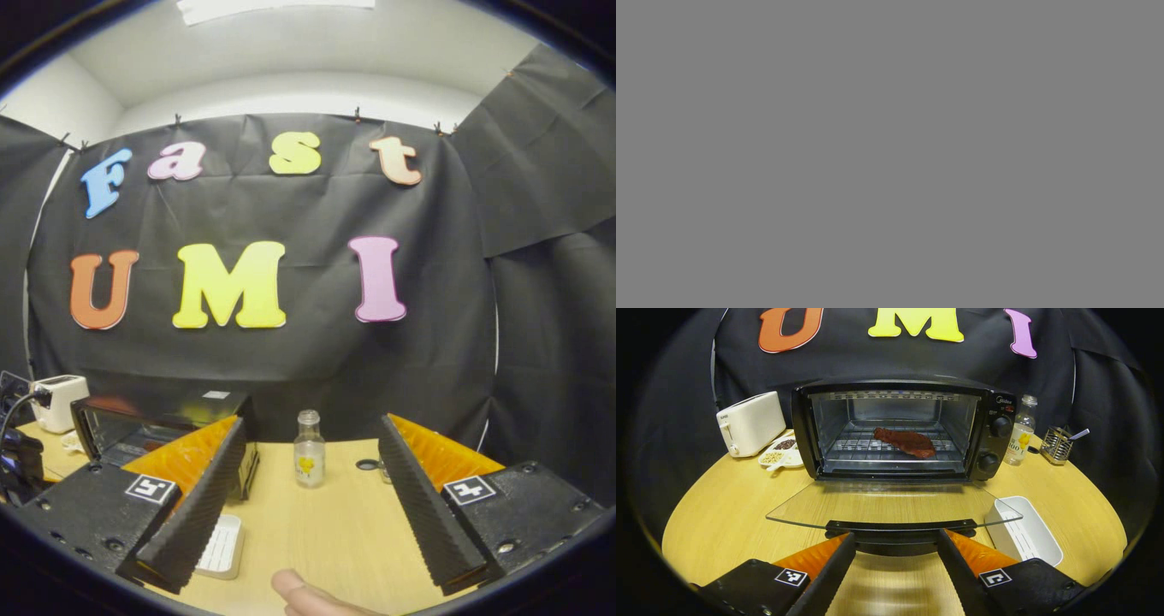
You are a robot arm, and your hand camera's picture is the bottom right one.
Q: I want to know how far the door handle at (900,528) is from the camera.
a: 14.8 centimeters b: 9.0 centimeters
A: a: 14.8 centimeters
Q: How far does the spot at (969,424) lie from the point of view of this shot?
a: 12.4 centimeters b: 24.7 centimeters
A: b: 24.7 centimeters
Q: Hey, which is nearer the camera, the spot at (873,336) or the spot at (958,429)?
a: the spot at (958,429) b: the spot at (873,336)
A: a: the spot at (958,429)
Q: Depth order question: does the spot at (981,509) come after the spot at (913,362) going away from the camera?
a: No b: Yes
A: a: No
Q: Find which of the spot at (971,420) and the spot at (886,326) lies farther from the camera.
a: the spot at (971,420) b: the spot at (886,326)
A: b: the spot at (886,326)
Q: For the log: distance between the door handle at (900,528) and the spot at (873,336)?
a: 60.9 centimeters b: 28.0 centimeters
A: a: 60.9 centimeters
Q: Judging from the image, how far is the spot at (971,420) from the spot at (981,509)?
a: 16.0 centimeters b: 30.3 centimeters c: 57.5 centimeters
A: a: 16.0 centimeters
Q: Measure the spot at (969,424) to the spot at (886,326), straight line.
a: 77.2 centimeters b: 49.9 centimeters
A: b: 49.9 centimeters
